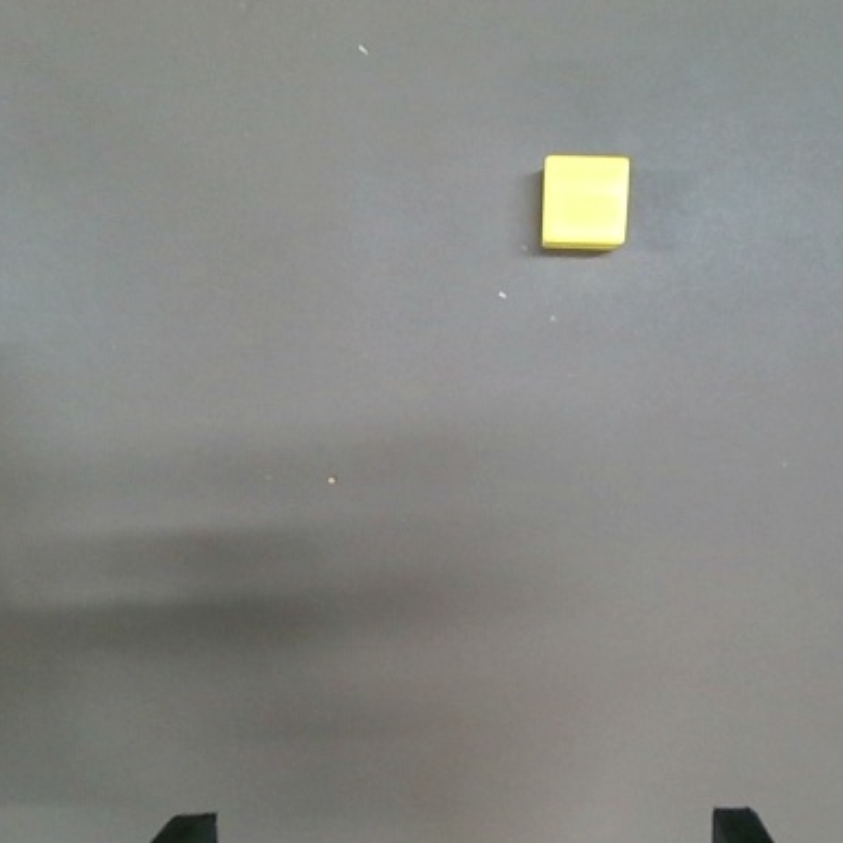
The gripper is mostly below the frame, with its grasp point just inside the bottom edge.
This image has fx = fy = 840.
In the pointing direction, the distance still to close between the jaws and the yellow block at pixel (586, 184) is 14.0 inches.
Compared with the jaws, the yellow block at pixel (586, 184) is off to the right.
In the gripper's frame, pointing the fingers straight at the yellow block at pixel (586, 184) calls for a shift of 2.1 inches to the right and 8.6 inches up.
